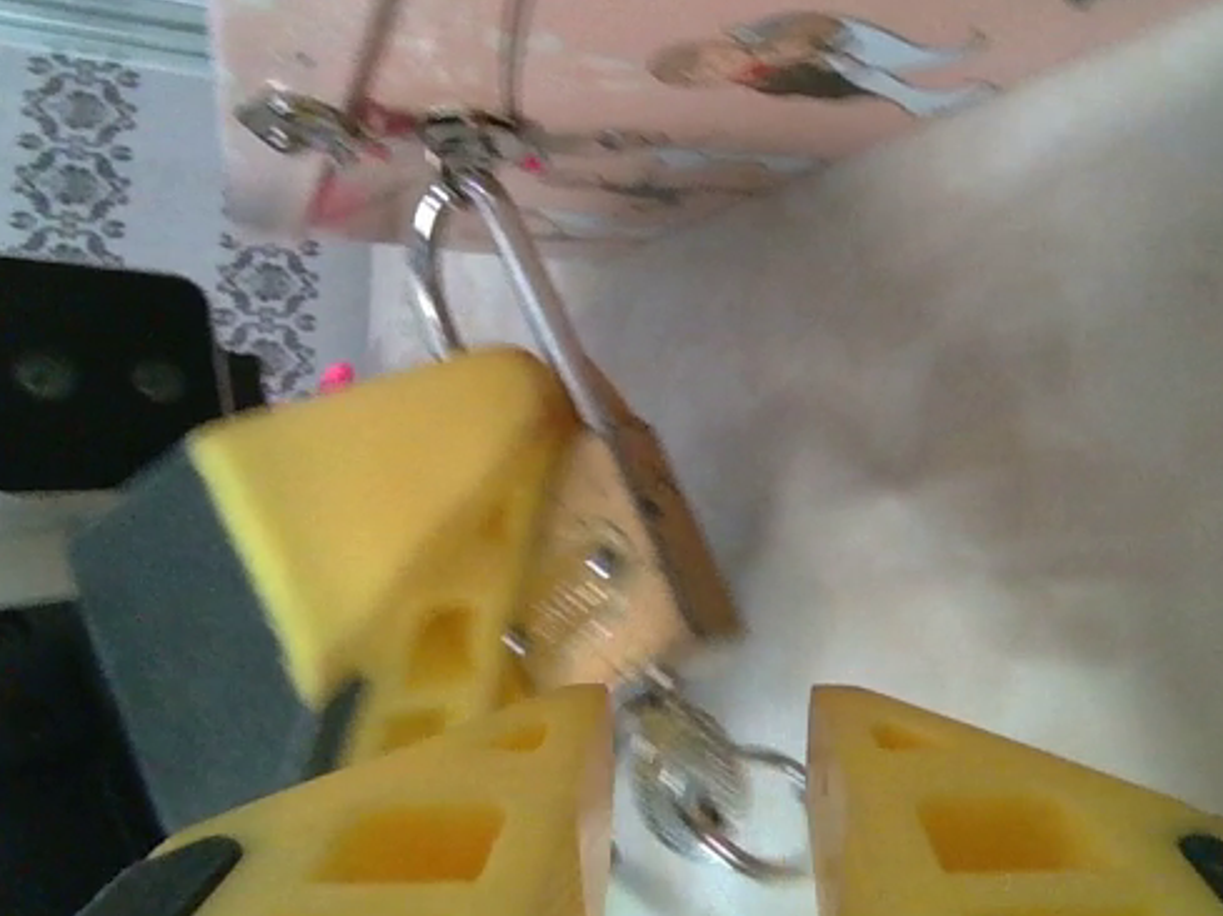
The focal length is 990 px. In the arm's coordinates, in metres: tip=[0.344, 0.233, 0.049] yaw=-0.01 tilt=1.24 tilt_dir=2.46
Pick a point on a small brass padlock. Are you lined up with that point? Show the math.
Small brass padlock: pixel (631, 516)
Going straight down, the gripper lands at: (1027, 705)
Gap right in the image ≈ -0.013 m
Gap up in the image ≈ 0.021 m
Image right, in the arm's axes = (cos(yaw), sin(yaw)) = (cos(-0.01), sin(-0.01)) = (1.000, -0.010)
Image up, in the arm's axes = (-sin(yaw), cos(yaw)) = (0.010, 1.000)
Move = gap right · image right + gap up · image up = -0.013 · (1.000, -0.010) + 0.021 · (0.010, 1.000) = (-0.013, 0.021) m
New position = tip + move = (0.344, 0.233) + (-0.013, 0.021) = (0.331, 0.254) m
Distance to move = √((-0.013)² + 0.021²) = 0.025 m
Lined up (within 0.02 m)? 0.025 ≥ 0.02, so no
